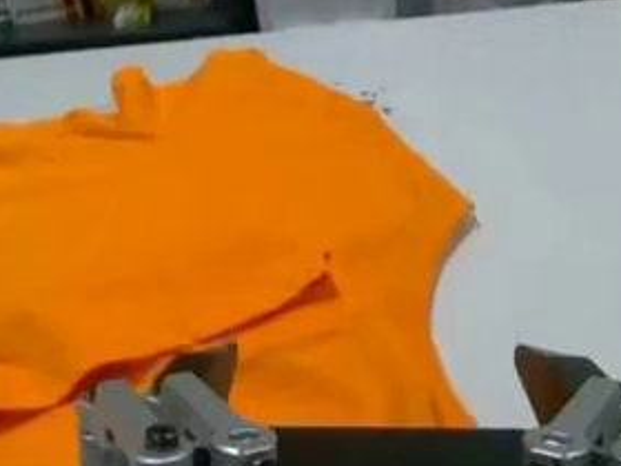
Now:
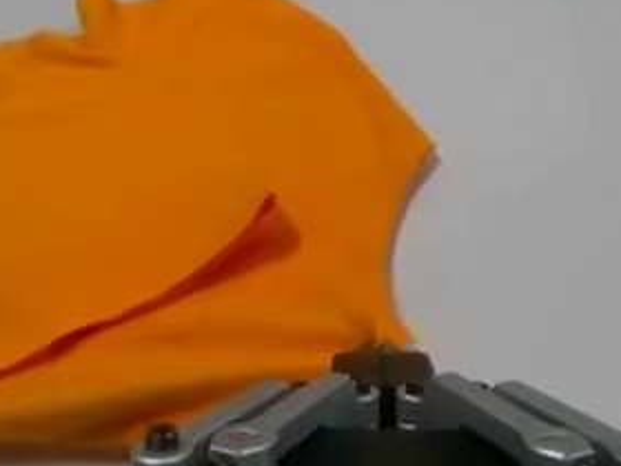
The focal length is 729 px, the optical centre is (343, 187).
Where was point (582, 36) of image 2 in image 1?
out of view
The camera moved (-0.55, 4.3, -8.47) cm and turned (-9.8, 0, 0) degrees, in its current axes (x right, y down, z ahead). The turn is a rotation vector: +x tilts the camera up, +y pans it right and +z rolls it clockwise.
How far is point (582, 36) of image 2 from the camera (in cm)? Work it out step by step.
In image 1: out of view, so can't triangulate
Depth by eye ≈ 42.9 cm
